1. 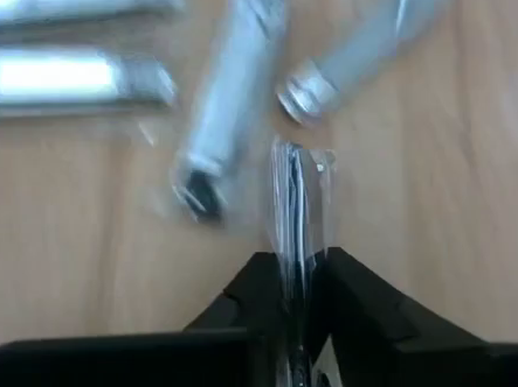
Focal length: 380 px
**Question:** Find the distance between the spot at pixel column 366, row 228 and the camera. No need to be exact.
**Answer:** ~11 centimetres

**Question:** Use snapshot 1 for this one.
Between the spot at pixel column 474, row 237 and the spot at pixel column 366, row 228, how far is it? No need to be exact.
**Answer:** ~4 centimetres

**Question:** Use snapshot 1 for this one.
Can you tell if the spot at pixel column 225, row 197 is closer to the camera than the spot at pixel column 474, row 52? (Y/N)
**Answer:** Y

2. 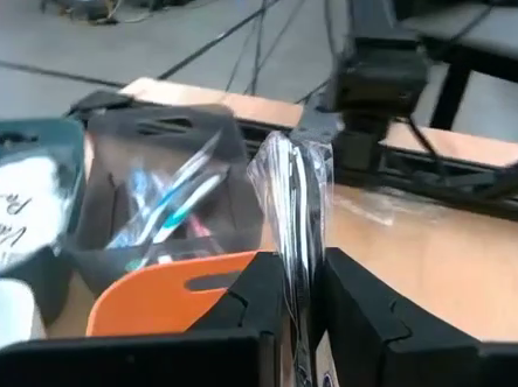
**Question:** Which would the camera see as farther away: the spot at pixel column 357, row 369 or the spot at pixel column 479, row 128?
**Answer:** the spot at pixel column 479, row 128

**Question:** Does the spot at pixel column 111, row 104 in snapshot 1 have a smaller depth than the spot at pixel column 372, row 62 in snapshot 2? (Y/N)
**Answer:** Y

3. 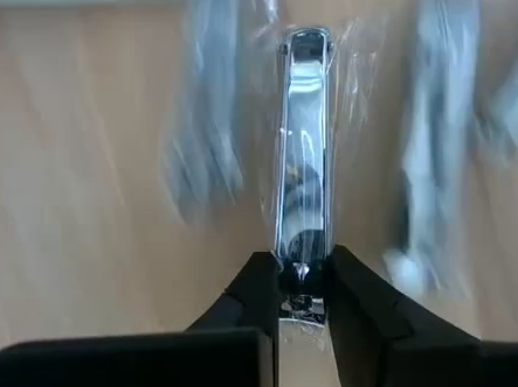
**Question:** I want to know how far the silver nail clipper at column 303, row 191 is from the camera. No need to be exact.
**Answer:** ~10 centimetres

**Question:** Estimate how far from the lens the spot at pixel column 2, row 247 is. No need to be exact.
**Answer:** ~11 centimetres

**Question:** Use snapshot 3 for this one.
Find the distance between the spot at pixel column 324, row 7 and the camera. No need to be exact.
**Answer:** ~10 centimetres

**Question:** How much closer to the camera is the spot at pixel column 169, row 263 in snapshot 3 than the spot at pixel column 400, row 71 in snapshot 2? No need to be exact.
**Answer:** 24 centimetres

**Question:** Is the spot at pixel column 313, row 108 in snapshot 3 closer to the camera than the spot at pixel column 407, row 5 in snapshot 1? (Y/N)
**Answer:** Y

